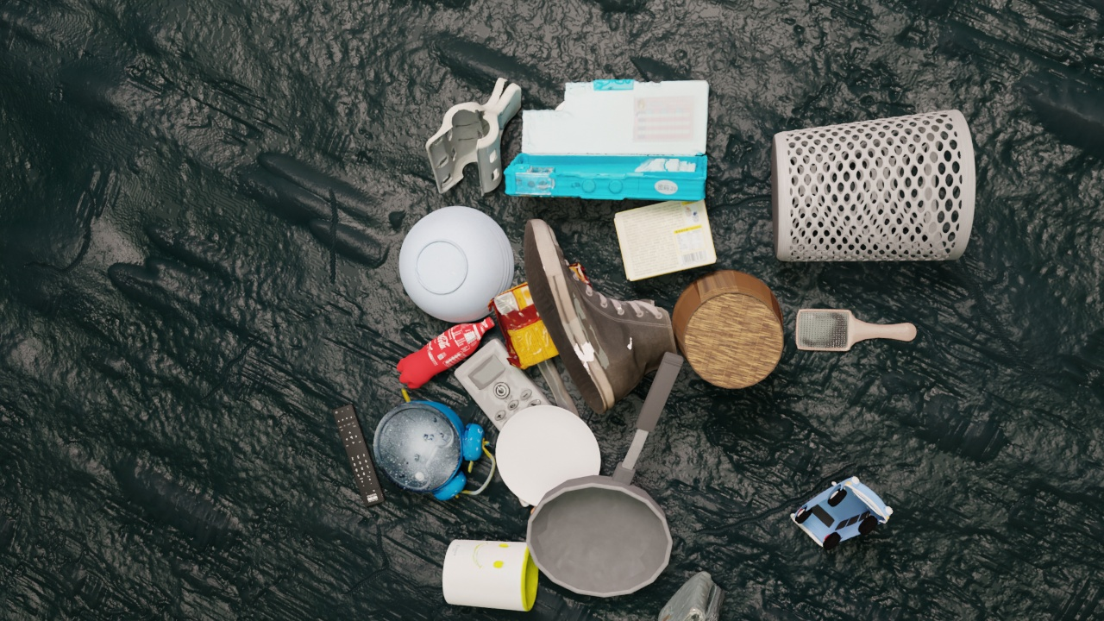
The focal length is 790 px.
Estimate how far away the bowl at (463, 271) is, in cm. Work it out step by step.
Edge pixels: (456, 205), (456, 323)
Real size across the view: about 14.6 cm
Size in the image = 323 - 205 = 118 px
Distance from the camera = focal length * real size / size in the image = 790 * 14.6 / 118 = 97.7 cm
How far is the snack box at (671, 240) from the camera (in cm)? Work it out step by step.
Edge pixels: (619, 248), (709, 228)
Real size across the view: about 11.0 cm
Size in the image = sqrt((709 - 619)^2 + (248 - 228)^2) = 92 px
Distance from the camera = focal length * real size / size in the image = 790 * 11.0 / 92 = 94.5 cm
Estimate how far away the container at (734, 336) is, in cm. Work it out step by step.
Edge pixels: (727, 269), (727, 388)
Real size across the view: about 13.3 cm
Size in the image = 388 - 269 = 119 px
Distance from the camera = focal length * real size / size in the image = 790 * 13.3 / 119 = 88.3 cm
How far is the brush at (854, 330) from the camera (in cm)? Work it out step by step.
Edge pixels: (795, 329), (916, 332)
Real size across the view: about 14.4 cm
Size in the image = sqrt((916 - 795)^2 + (332 - 329)^2) = 121 px
Distance from the camera = focal length * real size / size in the image = 790 * 14.4 / 121 = 94.0 cm
